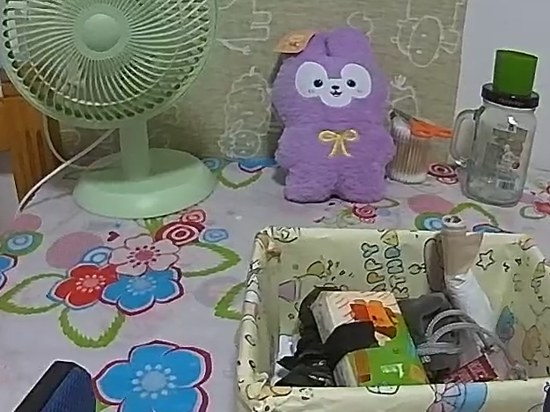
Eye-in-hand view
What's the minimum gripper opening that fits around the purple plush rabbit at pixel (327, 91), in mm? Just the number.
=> 125
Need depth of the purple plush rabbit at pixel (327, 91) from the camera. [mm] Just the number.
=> 629
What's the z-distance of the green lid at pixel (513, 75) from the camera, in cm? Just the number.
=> 59.7
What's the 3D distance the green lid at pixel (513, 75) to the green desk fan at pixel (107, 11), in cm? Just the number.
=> 45.0
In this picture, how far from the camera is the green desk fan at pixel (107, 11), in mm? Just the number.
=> 439
